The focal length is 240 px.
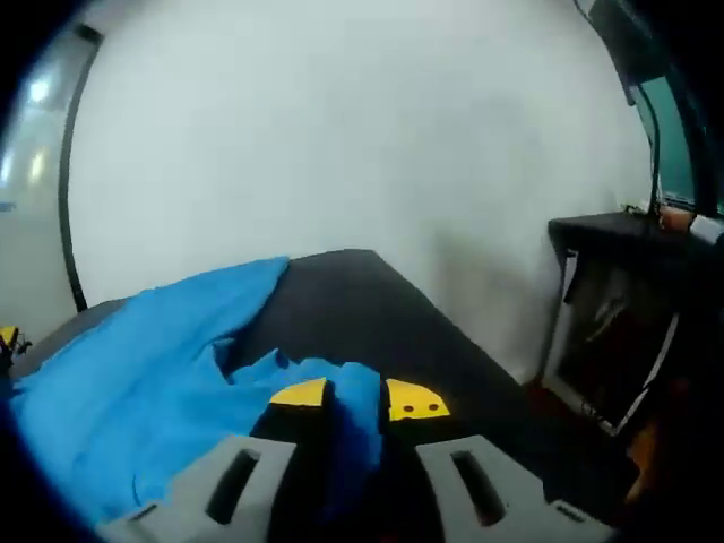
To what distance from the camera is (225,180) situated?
1.728 ft

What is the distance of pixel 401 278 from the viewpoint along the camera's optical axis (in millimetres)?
335

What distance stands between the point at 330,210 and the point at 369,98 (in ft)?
1.074

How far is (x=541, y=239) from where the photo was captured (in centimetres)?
69.5

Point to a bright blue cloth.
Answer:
[136,385]

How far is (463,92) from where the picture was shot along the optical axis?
52.7cm

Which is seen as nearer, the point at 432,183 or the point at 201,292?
the point at 201,292

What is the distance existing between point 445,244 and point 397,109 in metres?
0.405

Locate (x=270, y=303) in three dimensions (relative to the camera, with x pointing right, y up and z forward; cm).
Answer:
(-11.9, -4.5, 30.5)

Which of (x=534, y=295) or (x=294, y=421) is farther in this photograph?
(x=534, y=295)

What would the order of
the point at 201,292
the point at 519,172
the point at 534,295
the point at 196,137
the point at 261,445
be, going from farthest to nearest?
1. the point at 534,295
2. the point at 519,172
3. the point at 196,137
4. the point at 201,292
5. the point at 261,445

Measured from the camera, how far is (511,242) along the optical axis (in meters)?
0.681

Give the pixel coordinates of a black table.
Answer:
(373,306)

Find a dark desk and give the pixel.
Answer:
(634, 243)

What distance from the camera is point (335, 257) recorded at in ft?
1.727

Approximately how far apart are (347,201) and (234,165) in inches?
12.54

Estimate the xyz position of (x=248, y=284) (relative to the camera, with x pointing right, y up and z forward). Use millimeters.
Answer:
(-194, -25, 387)

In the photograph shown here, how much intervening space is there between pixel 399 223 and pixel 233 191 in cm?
44.8

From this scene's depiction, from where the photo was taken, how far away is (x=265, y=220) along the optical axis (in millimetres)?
571

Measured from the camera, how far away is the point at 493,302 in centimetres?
73.3
